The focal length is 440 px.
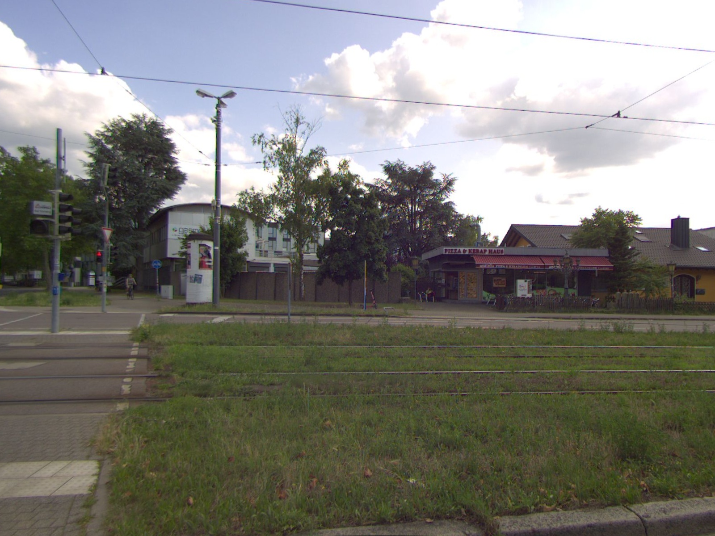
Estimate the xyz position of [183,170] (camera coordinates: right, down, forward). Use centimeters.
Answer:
(-1852, -998, 4844)

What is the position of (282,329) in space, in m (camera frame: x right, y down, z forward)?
(-1.94, 1.54, 11.63)

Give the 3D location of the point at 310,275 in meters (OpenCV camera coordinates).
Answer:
(-3.69, 0.59, 35.66)

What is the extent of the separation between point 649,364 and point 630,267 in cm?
3203

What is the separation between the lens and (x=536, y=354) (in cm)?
885

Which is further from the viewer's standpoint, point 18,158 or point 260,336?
point 18,158

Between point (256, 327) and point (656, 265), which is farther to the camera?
point (656, 265)

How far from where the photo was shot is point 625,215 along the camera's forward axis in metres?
31.2

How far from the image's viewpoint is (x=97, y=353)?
851cm

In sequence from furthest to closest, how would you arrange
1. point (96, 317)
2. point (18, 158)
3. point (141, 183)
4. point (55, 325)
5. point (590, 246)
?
point (141, 183)
point (18, 158)
point (590, 246)
point (96, 317)
point (55, 325)

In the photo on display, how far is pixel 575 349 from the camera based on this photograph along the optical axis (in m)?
9.60

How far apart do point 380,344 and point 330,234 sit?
61.9 feet

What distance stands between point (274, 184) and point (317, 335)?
76.9 feet

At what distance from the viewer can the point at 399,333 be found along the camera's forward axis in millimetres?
11405

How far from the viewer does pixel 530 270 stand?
3816 centimetres

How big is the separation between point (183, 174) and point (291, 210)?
2369cm

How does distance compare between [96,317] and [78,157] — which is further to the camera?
[78,157]

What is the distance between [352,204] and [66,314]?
631 inches

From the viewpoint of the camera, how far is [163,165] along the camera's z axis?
154 ft

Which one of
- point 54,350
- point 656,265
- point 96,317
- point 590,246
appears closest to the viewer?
point 54,350

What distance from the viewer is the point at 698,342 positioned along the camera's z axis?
1061 centimetres

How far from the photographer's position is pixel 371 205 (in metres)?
29.3

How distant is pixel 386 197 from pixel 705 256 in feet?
117
